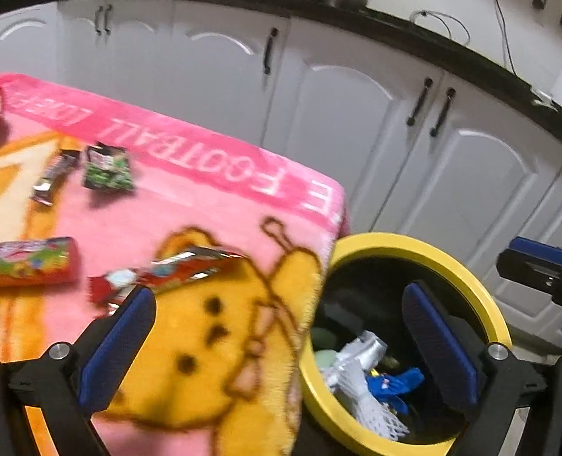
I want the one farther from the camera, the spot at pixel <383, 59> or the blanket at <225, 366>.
the spot at pixel <383, 59>
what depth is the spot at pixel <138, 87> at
37.2 inches
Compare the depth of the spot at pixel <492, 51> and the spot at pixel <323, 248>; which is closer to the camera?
the spot at pixel <323, 248>
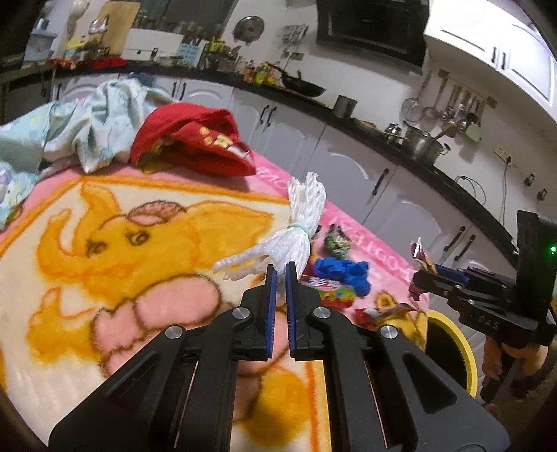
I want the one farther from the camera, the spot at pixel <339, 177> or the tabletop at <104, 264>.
the spot at pixel <339, 177>
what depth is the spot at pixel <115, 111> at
10.5 inches
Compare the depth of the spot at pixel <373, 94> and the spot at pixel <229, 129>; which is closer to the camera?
the spot at pixel <229, 129>
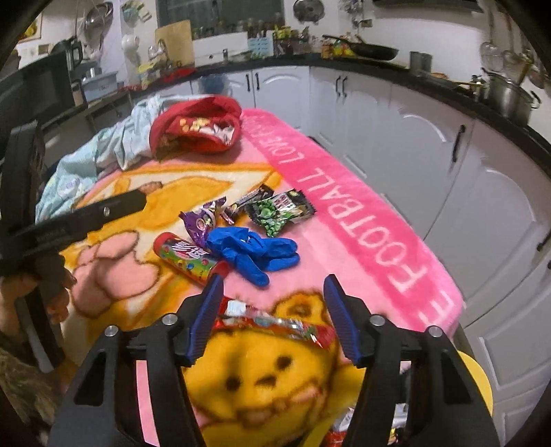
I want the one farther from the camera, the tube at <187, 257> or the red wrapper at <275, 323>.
the tube
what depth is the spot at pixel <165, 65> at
46.0 inches
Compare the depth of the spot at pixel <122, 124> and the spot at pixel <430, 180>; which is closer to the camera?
the spot at pixel <122, 124>
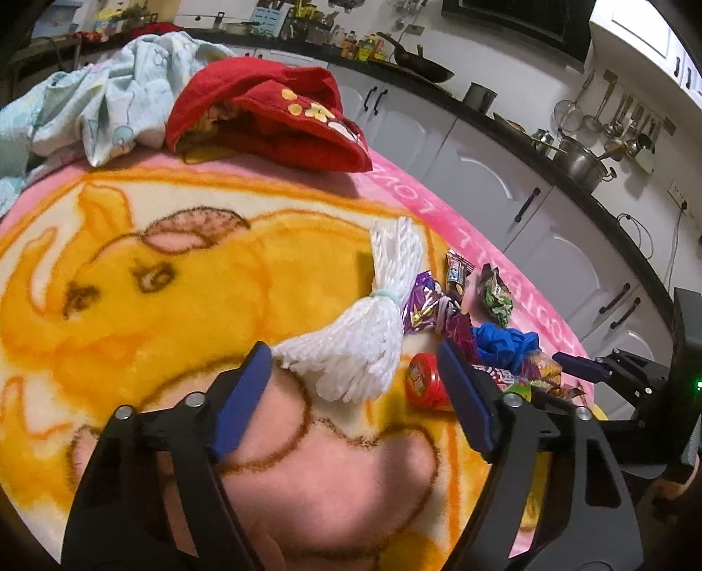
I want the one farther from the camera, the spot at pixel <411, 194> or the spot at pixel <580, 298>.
the spot at pixel <580, 298>
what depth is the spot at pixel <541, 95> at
32.6 inches
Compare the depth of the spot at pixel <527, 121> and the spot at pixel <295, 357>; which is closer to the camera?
the spot at pixel <295, 357>
